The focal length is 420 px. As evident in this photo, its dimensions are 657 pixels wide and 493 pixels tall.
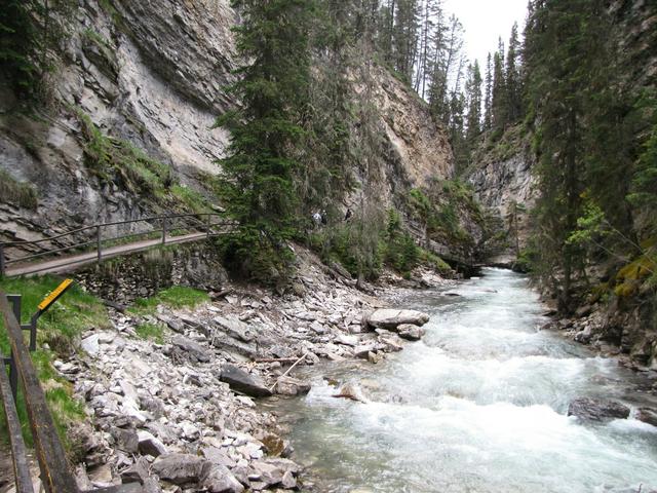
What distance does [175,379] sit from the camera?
27.9 ft

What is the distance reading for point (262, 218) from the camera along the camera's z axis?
50.9ft

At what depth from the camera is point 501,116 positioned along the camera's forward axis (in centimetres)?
6681

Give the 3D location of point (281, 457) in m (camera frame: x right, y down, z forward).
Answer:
(-0.79, 3.58, 7.16)

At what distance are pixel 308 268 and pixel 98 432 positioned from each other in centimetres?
1602

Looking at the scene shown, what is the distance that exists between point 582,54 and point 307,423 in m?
17.5

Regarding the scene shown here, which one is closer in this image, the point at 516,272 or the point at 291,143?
the point at 291,143

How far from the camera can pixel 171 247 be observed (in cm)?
1334

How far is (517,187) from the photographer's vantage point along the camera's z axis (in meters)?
53.5

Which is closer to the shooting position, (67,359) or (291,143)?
(67,359)

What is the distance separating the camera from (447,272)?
1485 inches

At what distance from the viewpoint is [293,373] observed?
37.6 feet

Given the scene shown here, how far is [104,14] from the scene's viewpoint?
19.4 m

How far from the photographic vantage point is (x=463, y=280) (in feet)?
120

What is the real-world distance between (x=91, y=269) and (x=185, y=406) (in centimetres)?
486

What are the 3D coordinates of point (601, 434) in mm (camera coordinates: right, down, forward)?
(5553, 3838, 8602)

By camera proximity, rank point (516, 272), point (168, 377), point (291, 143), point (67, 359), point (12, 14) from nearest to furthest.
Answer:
point (67, 359) < point (168, 377) < point (12, 14) < point (291, 143) < point (516, 272)

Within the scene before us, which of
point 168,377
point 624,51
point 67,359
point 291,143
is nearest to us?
point 67,359

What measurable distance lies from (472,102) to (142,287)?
79096mm

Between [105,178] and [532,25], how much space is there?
5688 centimetres

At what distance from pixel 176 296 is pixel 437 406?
25.8 ft

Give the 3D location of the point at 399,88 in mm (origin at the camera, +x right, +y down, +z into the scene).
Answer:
(9057, -20004, 53594)
